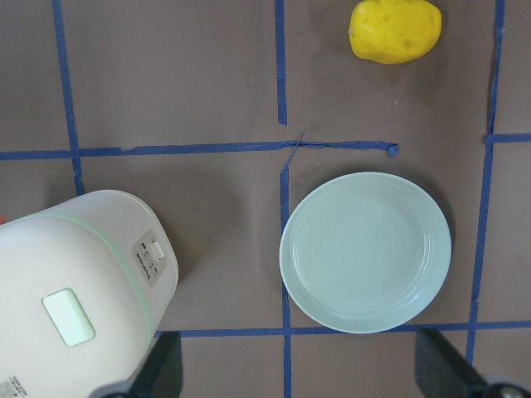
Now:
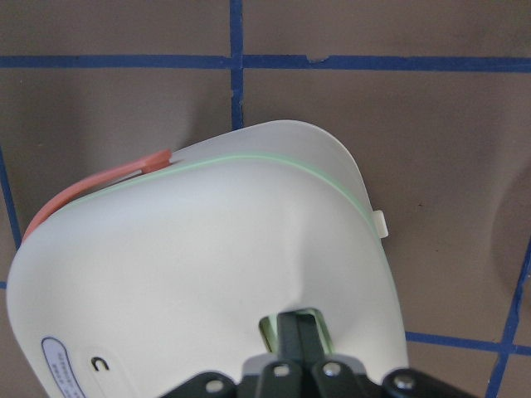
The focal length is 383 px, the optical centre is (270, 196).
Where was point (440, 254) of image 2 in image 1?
[230, 270]
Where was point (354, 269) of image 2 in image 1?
[98, 269]
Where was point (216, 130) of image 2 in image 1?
[65, 198]
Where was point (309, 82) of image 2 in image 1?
[124, 163]
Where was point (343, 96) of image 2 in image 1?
[147, 171]
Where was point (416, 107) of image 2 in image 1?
[194, 175]
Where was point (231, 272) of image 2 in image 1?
[29, 277]
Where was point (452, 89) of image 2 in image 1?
[213, 163]
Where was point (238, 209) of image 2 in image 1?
[31, 243]
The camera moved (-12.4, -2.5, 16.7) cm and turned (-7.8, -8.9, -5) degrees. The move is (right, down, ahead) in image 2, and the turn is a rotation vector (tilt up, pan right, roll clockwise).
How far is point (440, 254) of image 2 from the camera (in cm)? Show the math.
Match in image 1: (230, 270)
Lens distortion: small
Corrected for the turn = (230, 270) rotated by (7.8, 8.9, 5) degrees = (286, 216)
Shift in x = 286 - 440 = -154 px
Pixels from centre = 286 - 270 = 16 px
Depth = (focal length × move right - pixels from centre × move ahead) / shift = (383 × (-12.4) - 16 × 16.7) / (-154) = (-4749.2 - 267.2) / (-154) = -5016.4 / (-154) = 32.6 cm
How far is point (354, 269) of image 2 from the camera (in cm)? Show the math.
Match in image 1: (98, 269)
Lens distortion: small
Corrected for the turn = (98, 269) rotated by (7.8, 8.9, 5) degrees = (164, 202)
Shift in x = 164 - 354 = -190 px
Pixels from centre = 164 - 270 = -106 px
Depth = (focal length × move right - pixels from centre × move ahead) / shift = (383 × (-12.4) - (-106) × 16.7) / (-190) = (-4749.2 - (-1770.2)) / (-190) = -2979 / (-190) = 15.7 cm
